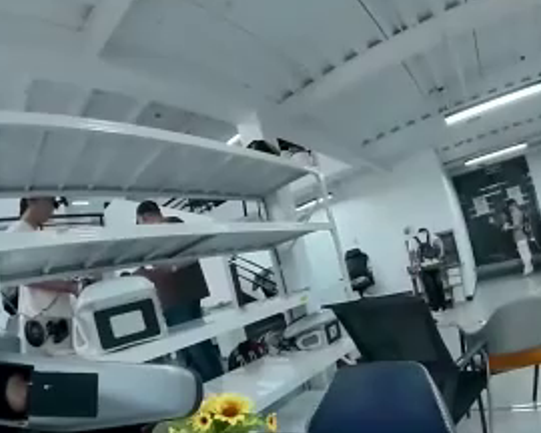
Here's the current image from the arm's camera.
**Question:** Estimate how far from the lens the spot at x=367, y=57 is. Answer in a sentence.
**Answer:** In this image, the depth of the spot at x=367, y=57 is roughly 2.66m.

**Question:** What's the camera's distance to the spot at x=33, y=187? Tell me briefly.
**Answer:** The scene depth at the spot at x=33, y=187 is 1.31m.

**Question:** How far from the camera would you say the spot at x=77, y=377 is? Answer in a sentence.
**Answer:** The distance between the camera and the spot at x=77, y=377 comes out to 0.10m.

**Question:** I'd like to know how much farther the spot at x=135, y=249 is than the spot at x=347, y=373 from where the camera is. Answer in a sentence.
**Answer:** Seen from the camera, the spot at x=135, y=249 lies further off than the spot at x=347, y=373 by about 0.54m.

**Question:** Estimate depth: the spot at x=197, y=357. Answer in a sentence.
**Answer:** Relative to the camera, the spot at x=197, y=357 sits at a depth of 1.87m.

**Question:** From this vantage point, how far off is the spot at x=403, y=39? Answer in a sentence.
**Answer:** From where the picture was taken, the spot at x=403, y=39 is about 2.44m away.

